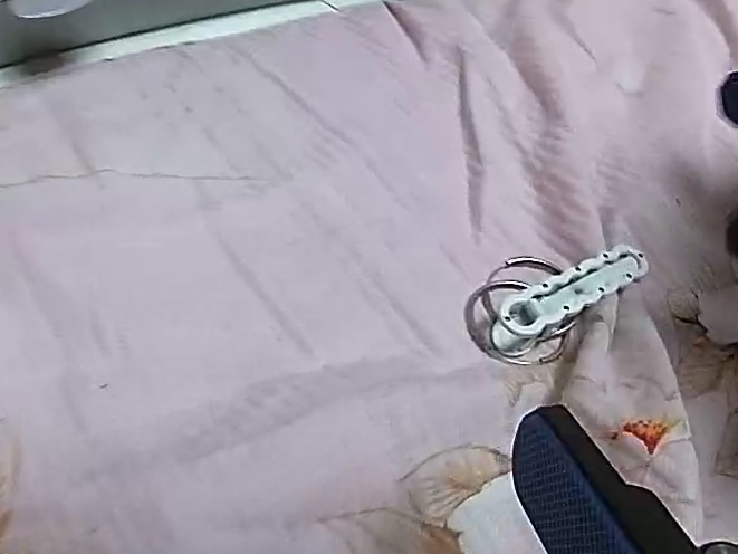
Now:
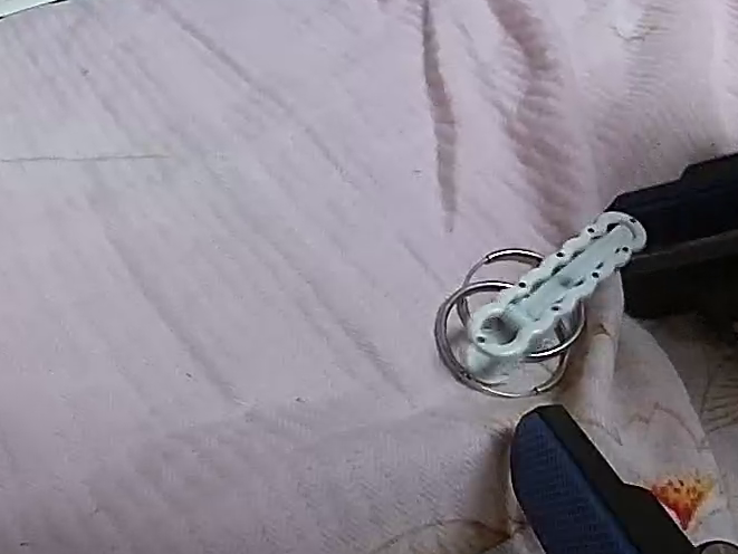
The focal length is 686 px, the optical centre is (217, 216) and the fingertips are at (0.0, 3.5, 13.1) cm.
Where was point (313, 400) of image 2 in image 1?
[372, 358]
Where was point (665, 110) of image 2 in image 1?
[659, 152]
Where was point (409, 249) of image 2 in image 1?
[446, 254]
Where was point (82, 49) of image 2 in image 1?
[184, 90]
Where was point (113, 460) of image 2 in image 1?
[222, 394]
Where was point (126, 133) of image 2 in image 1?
[226, 159]
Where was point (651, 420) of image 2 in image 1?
[635, 386]
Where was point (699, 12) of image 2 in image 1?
[695, 70]
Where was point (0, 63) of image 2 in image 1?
[116, 97]
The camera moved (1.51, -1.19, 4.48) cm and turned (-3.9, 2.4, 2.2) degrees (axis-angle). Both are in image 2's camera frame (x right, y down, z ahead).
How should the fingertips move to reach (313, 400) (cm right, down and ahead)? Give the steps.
Same point in image 1: (372, 358)
Lens distortion: small
With the camera's turn undone = (372, 358) rotated by (3.9, -2.4, -2.2) degrees = (345, 304)
Parallax in y = 304 - 400 = -96 px
Pixels from centre = 304 - 216 = 88 px
Depth = (focal length · move down - pixels from centre · move ahead) / parallax = (686 · (-1.19) - 88 · 4.48) / (-96) = (-816.34 - 394.24) / (-96) = -1210.58 / (-96) = 12.6 cm
Right of the camera = (x - centre x) · depth / focal length = (313 - 217) · 12.6 / 686 = 1.8 cm
Down from the camera = (y - centre y) · depth / focal length = (400 - 216) · 12.6 / 686 = 3.4 cm
From the fingertips = (right, down, depth) - fingertips = (1.8, 3.4, 12.6) - (0.0, 3.5, 13.1) = (1.8, -0.1, -0.5) cm
Is that point where the fingertips would close? yes
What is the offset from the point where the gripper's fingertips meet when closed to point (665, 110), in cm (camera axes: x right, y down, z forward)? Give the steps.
Same point in image 1: (659, 152)
Lens distortion: too large to triangulate
Depth ≈ 17.9 cm
Right of the camera ≈ 14.0 cm
Down from the camera ≈ -3.3 cm
From the fingertips = (right, down, depth) - fingertips = (14.0, -3.3, 17.9) - (0.0, 3.5, 13.1) = (14.0, -6.8, 4.8) cm
Is that point where the fingertips would close? no
